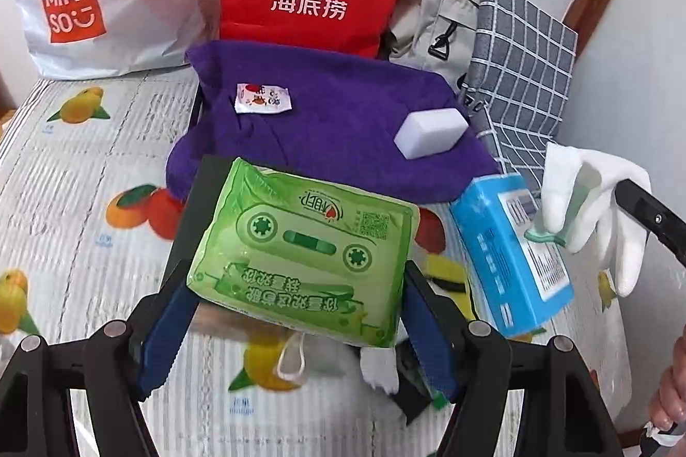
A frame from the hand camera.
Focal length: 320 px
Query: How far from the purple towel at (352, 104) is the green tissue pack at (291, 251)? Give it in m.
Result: 0.319 m
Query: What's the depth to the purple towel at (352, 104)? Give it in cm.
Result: 38.5 cm
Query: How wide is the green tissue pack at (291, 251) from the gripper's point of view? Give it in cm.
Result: 6.7 cm
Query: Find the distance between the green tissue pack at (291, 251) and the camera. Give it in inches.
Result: 3.9 in
